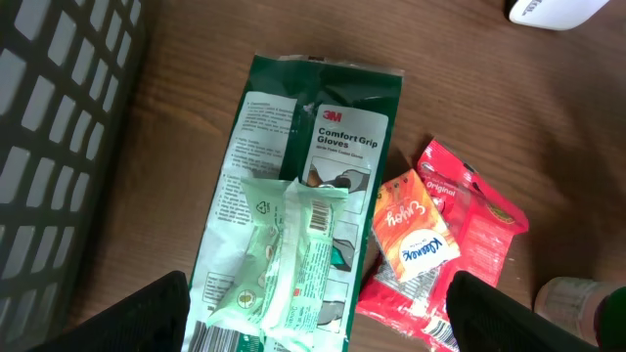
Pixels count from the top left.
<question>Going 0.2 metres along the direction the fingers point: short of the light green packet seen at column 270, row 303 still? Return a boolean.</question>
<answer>false</answer>
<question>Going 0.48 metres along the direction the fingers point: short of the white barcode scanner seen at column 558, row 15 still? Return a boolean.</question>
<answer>false</answer>
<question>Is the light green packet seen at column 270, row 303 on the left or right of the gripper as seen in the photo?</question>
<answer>Left, that's it.</answer>
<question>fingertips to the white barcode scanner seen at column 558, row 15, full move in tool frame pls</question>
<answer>Move 25.7 centimetres to the right, 7.9 centimetres up and 30.4 centimetres forward.</answer>
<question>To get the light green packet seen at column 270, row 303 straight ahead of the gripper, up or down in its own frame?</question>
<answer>In the tool frame, the vertical direction toward the light green packet seen at column 270, row 303 is down.</answer>
